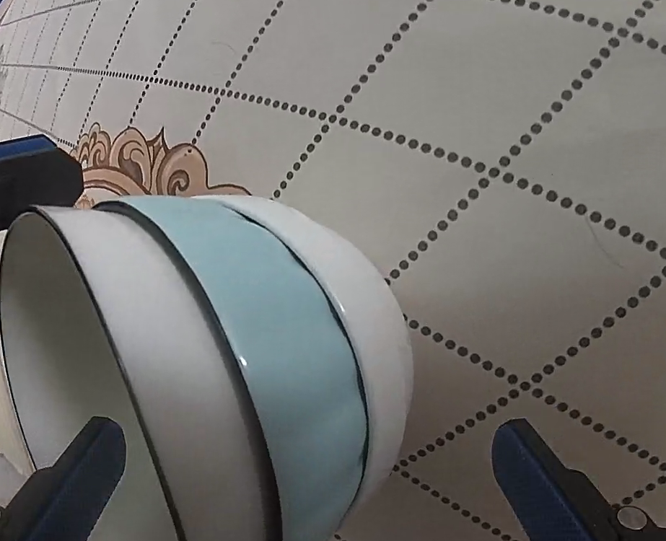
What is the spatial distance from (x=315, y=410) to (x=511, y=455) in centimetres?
5.0

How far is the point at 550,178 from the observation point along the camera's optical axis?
12.2cm

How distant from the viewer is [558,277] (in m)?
0.124

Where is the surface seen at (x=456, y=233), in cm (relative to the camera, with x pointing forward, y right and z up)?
(14.2, 4.0, 1.2)

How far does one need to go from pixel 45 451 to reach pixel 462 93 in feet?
0.621

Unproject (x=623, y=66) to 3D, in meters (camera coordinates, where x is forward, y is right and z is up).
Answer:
(0.102, 0.088, 0.062)

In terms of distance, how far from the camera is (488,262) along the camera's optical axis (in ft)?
0.449

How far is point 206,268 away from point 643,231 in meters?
0.118

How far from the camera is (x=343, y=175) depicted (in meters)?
0.163

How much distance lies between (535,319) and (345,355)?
0.228ft

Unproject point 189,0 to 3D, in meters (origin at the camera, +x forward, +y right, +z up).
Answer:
(0.199, -0.074, 0.147)

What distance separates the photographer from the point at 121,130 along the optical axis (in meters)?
0.244

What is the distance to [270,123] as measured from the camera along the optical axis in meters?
0.179

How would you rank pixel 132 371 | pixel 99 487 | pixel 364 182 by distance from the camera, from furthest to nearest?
pixel 364 182, pixel 99 487, pixel 132 371

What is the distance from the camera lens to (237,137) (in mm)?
190

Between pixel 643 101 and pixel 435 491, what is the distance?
0.156 metres

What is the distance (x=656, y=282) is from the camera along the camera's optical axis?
10.6cm

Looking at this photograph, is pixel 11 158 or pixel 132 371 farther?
pixel 11 158

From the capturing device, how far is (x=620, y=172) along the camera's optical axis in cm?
10.9

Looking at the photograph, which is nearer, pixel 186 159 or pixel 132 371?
pixel 132 371

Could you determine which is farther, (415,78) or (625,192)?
(415,78)

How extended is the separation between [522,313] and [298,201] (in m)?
0.095

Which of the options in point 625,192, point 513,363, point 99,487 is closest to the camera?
point 99,487
